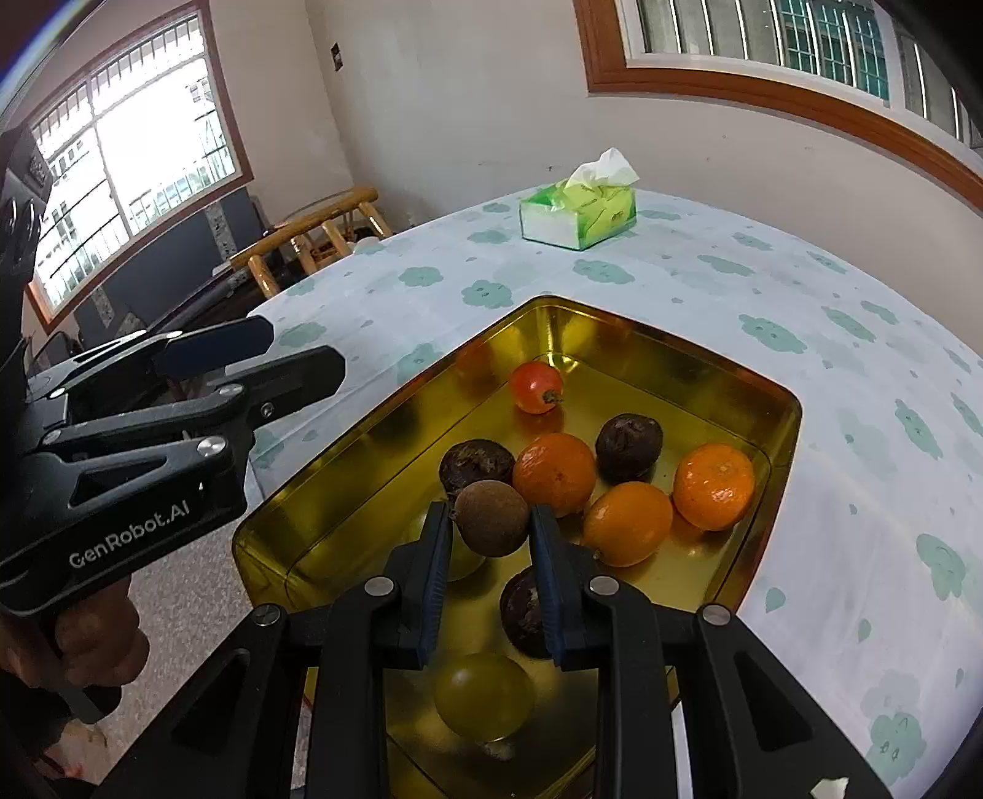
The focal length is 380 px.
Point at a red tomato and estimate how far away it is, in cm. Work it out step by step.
Location: (537, 384)
Opposite edges: (510, 387), (563, 387)
Span in pixels = 563 - 510 = 53 px
Actual span ~ 3.1 cm
Distance = focal length * actual span / span in pixels = 380 * 3.1 / 53 = 22.2 cm
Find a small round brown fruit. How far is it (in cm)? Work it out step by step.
Location: (489, 509)
Opposite edges: (491, 480), (491, 556)
Span in pixels = 556 - 480 = 76 px
Actual span ~ 2.4 cm
Distance = focal length * actual span / span in pixels = 380 * 2.4 / 76 = 12.0 cm
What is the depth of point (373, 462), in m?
0.194
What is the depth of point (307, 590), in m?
0.168
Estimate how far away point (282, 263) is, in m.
1.764
